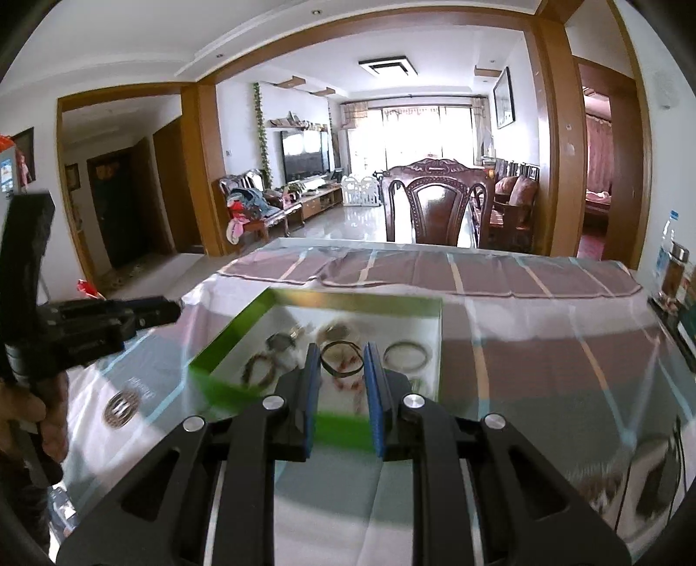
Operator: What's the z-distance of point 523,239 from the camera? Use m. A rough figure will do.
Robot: 2.10 metres
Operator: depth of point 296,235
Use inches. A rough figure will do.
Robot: 144 inches
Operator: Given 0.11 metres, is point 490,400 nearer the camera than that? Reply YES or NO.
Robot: NO
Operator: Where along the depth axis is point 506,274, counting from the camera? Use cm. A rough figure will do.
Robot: 53 centimetres
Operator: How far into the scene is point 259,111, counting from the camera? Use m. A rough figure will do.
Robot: 3.29 metres
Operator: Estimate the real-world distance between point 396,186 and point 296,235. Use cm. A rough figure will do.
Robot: 280 centimetres
